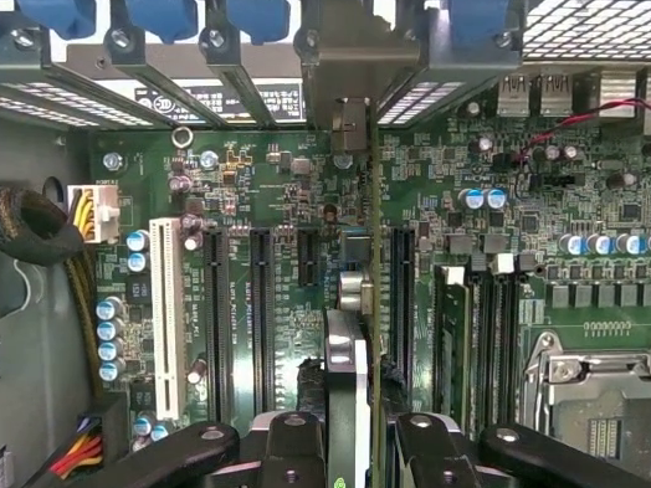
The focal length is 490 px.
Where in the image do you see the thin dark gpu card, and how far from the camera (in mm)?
[348,404], 127 mm

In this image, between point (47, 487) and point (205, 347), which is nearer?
point (47, 487)

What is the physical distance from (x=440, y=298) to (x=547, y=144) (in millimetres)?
82

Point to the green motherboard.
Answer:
(301,193)

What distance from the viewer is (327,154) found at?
21.3 cm

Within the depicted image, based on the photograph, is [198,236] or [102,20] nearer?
[102,20]

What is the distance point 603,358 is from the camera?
0.728 feet

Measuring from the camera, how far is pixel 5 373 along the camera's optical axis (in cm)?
16.6

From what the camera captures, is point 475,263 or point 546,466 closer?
point 546,466

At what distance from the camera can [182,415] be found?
8.77 inches

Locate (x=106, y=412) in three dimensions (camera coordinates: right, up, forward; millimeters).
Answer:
(-91, -70, 203)

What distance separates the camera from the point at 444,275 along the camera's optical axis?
8.17 inches

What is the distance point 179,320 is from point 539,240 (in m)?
0.163

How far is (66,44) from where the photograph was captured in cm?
10.4

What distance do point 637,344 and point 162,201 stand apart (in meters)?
0.225

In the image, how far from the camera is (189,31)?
96 mm

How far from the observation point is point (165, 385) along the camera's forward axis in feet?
0.689

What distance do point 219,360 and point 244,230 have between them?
0.060 m

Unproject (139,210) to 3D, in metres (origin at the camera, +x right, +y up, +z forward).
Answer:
(-0.081, 0.015, 0.213)
